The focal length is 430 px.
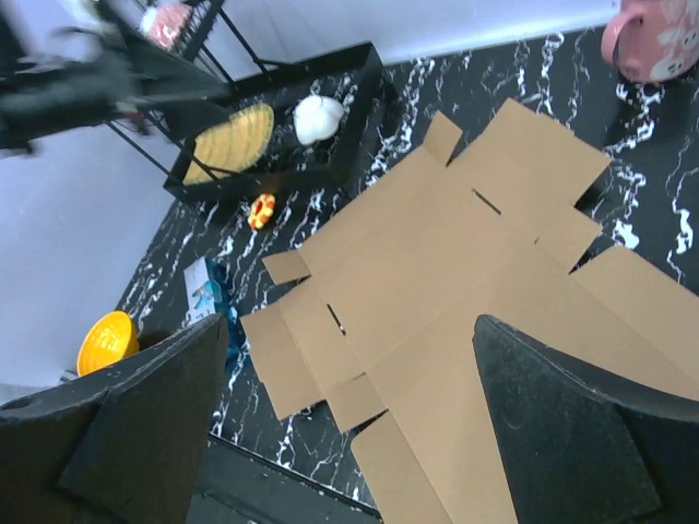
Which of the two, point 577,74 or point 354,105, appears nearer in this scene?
point 577,74

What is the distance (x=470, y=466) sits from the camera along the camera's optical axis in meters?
0.426

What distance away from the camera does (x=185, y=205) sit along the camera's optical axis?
0.896m

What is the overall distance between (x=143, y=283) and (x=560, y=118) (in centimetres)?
77.7

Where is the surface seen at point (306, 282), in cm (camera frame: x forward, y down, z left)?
(64.1, 2.3, 7.1)

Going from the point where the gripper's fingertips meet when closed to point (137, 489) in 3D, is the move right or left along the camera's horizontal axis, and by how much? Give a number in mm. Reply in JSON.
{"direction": "left", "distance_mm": 43}

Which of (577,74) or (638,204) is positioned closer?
(638,204)

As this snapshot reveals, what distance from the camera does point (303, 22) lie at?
2.634ft

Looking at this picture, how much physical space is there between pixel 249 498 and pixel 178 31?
2.243 ft

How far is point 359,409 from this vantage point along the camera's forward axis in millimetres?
505

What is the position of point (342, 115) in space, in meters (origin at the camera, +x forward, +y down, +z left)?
(0.745, -0.264, 0.020)

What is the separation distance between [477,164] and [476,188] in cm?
4.1

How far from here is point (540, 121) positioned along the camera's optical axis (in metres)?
0.542

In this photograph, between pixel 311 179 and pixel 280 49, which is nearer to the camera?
pixel 311 179

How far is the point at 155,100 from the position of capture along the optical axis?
0.398 metres

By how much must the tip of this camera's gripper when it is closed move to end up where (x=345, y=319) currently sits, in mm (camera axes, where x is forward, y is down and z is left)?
(429, 51, 9)

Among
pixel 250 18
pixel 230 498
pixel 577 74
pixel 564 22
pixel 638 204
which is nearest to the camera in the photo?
pixel 638 204

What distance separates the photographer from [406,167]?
2.149ft

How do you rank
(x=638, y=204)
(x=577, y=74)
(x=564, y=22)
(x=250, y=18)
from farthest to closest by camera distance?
(x=250, y=18)
(x=564, y=22)
(x=577, y=74)
(x=638, y=204)

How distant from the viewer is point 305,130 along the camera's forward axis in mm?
742

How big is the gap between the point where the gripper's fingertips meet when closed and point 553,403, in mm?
75

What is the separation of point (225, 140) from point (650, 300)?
760 millimetres

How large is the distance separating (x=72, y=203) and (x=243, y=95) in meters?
0.412

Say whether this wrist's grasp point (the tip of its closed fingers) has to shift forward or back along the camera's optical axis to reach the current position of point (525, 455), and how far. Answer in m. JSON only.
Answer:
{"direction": "back", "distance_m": 0.045}

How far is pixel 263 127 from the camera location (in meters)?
0.799

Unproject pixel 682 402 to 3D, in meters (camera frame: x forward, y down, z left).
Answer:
(0.072, 0.023, -0.056)
